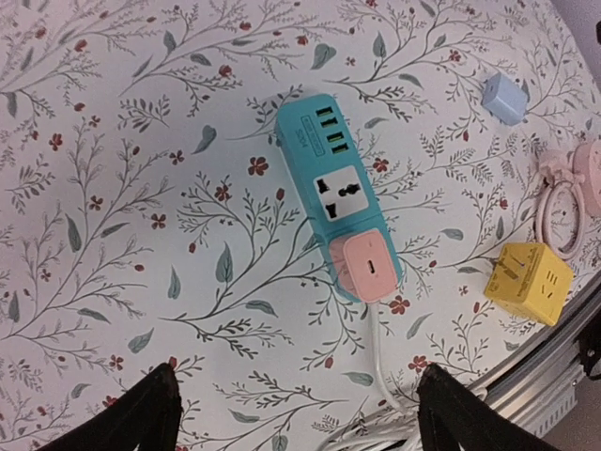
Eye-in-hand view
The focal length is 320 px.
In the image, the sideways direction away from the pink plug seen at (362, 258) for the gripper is left.
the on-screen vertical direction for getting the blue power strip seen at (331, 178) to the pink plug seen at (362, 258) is down
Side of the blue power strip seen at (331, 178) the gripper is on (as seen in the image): left
